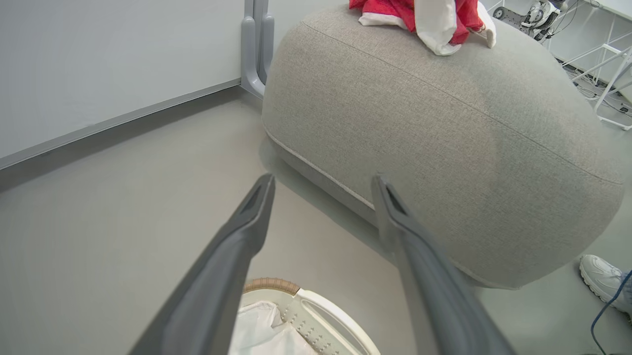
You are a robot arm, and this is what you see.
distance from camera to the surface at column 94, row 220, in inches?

15 in.

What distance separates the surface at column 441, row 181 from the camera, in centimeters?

33 cm.

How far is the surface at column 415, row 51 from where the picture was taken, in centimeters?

33 cm.

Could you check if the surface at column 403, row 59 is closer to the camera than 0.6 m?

Yep.

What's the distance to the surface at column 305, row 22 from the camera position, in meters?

0.38 m.

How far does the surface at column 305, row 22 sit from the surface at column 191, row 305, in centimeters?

42 cm.

